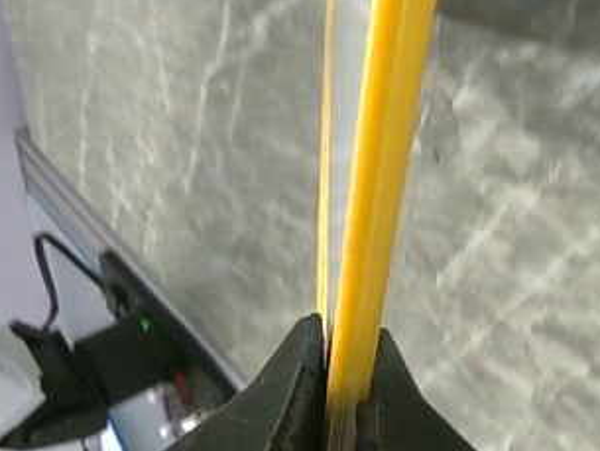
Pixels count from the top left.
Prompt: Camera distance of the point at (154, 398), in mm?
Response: Approx. 719 millimetres

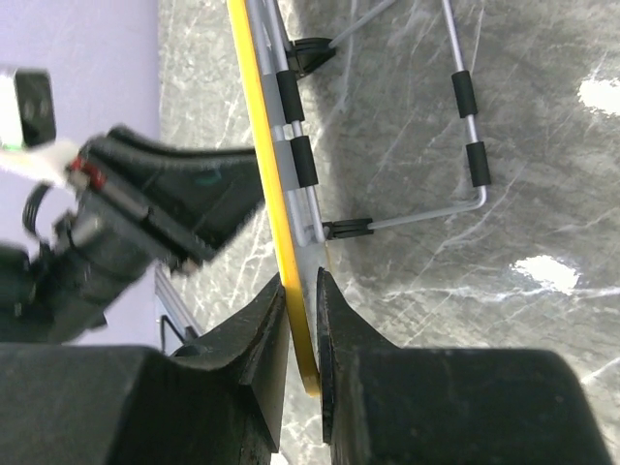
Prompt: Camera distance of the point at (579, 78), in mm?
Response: Approx. 184 millimetres

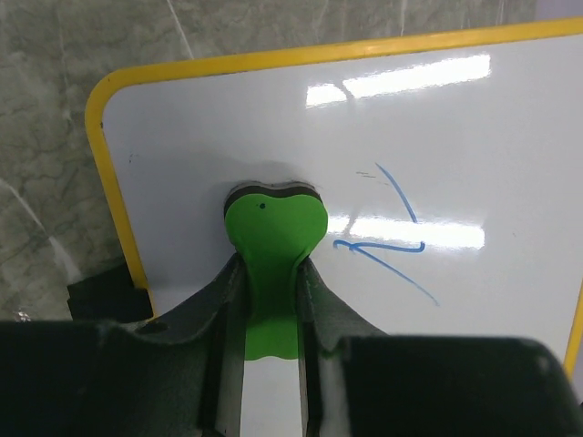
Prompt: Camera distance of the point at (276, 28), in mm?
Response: Approx. 206 millimetres

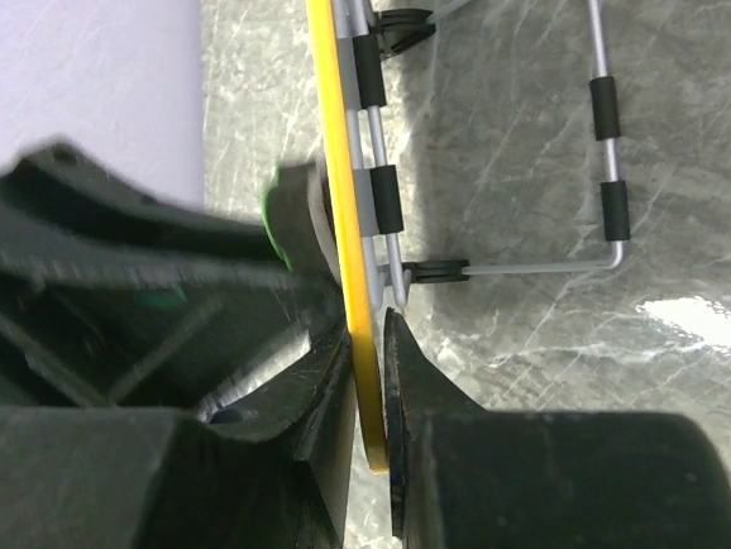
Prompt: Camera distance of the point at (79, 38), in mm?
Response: Approx. 607 millimetres

